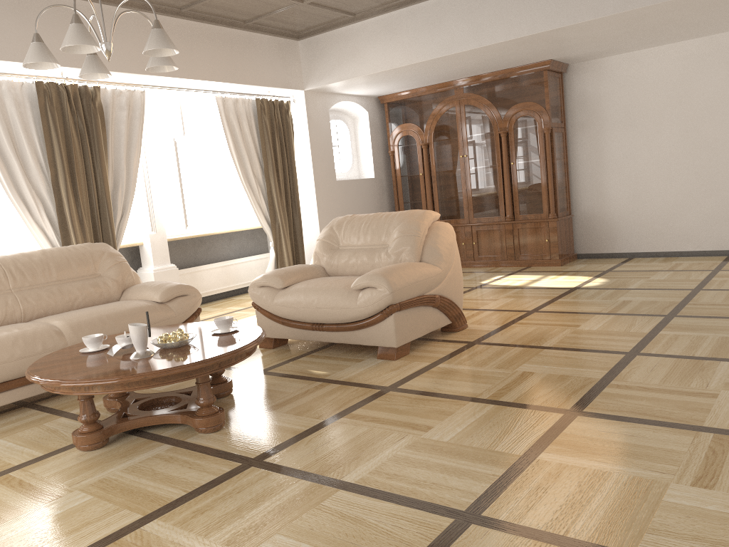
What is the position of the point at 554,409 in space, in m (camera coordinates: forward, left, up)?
(2.87, -0.86, -0.62)

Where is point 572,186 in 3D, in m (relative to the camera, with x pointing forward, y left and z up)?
(7.62, -2.51, 1.05)

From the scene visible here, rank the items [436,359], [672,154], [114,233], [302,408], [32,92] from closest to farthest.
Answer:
[302,408]
[436,359]
[32,92]
[114,233]
[672,154]

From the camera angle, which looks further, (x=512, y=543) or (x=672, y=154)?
(x=672, y=154)

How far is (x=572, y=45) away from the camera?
20.6 ft

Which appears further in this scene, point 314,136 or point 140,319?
point 314,136

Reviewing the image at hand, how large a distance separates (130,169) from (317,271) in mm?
2188

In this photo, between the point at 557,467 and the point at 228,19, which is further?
the point at 228,19

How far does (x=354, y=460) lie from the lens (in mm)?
2539

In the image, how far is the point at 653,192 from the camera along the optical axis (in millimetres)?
7093

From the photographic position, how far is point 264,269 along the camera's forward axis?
7.86m

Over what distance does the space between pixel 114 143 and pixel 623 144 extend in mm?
5418

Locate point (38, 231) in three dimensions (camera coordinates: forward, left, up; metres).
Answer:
(5.05, 2.61, 0.34)

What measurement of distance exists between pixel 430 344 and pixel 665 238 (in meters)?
4.16

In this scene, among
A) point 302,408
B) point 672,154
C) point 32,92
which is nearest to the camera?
point 302,408

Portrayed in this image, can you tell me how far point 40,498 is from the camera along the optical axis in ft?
8.17

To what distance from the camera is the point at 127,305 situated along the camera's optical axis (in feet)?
14.0

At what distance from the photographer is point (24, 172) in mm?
4966

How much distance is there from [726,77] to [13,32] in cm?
661

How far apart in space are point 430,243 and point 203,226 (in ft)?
12.3

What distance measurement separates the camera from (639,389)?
3.00 m

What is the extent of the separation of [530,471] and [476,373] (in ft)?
4.07

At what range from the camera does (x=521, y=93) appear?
7.25 metres
